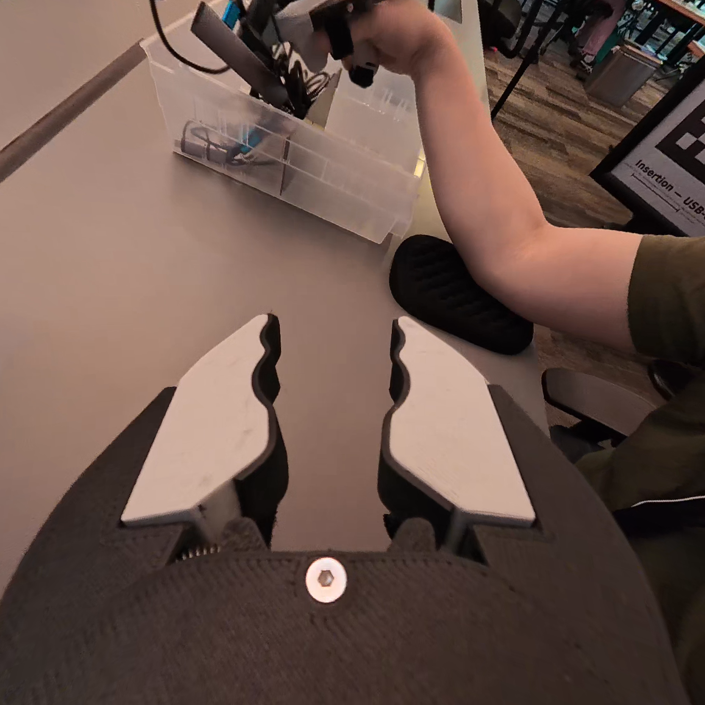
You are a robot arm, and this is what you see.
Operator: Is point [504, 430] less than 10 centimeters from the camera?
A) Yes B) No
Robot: A)
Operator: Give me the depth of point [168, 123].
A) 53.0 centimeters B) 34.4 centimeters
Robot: B)
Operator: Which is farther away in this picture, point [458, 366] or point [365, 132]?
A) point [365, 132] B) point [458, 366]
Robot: A)
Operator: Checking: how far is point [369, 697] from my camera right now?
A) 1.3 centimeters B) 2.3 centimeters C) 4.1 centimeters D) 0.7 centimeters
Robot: C)
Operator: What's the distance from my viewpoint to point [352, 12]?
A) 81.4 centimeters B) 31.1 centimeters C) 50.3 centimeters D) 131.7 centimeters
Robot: B)
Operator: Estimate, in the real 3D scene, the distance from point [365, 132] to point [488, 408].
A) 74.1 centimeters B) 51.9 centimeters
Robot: B)
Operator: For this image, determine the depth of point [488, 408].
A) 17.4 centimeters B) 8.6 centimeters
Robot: B)
